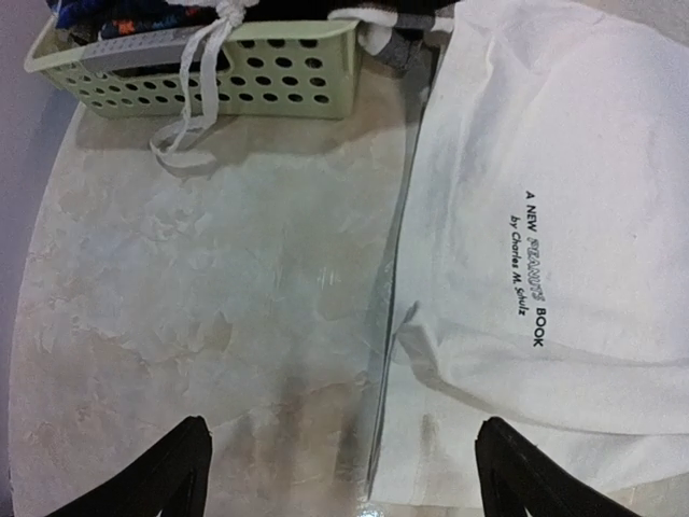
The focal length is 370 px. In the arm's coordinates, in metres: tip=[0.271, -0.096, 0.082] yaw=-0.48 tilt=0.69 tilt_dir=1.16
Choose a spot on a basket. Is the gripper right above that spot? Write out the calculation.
Basket: at (285, 69)
Spot straight below the gripper: (352, 401)
Gap right in the picture ≈ -0.029 m
Gap up in the picture ≈ 0.156 m
Picture right, in the arm's axes = (cos(yaw), sin(yaw)) = (cos(-0.48), sin(-0.48)) = (0.887, -0.462)
Picture up, in the arm's axes = (-sin(yaw), cos(yaw)) = (0.462, 0.887)
Move = gap right * picture right + gap up * picture up = -0.029 * (0.887, -0.462) + 0.156 * (0.462, 0.887) = (0.046, 0.152) m
Target = tip + move = (0.271, -0.096) + (0.046, 0.152) = (0.317, 0.056) m
Length of the move = sqrt(0.046^2 + 0.152^2) = 0.159 m
Lined up (within 0.02 m)? 0.159 >= 0.02, so no
